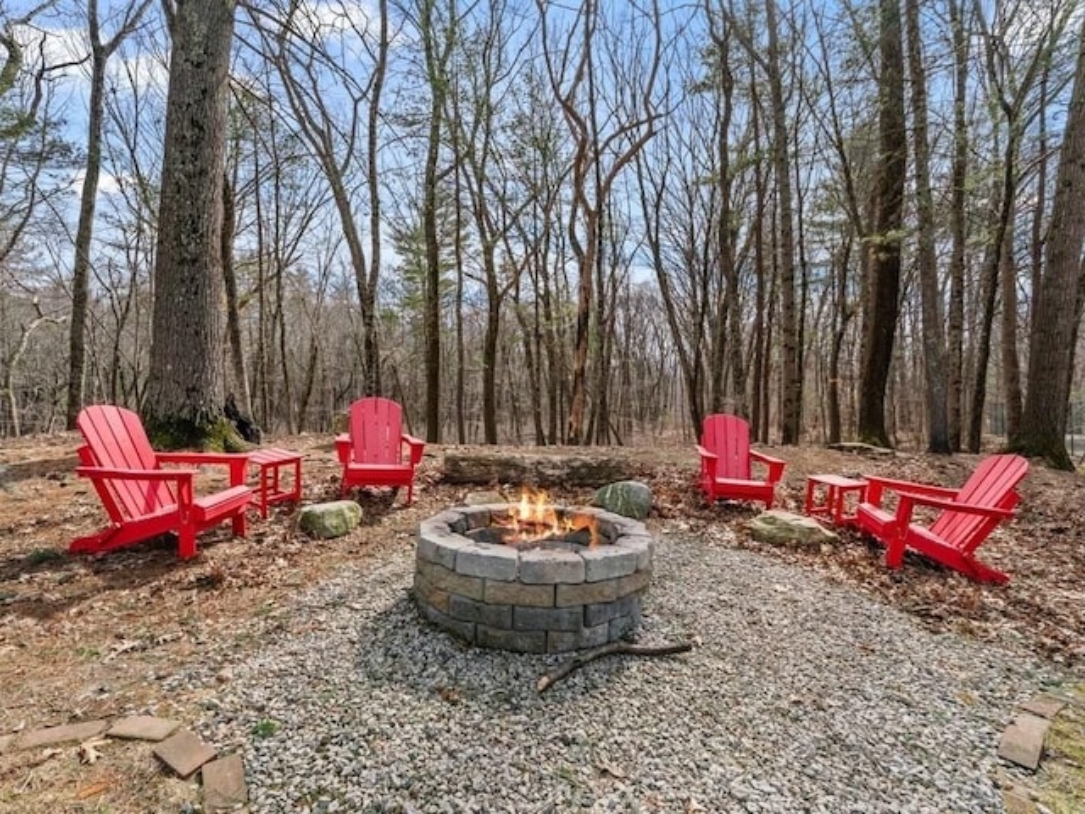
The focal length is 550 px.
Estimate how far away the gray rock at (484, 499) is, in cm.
461.3
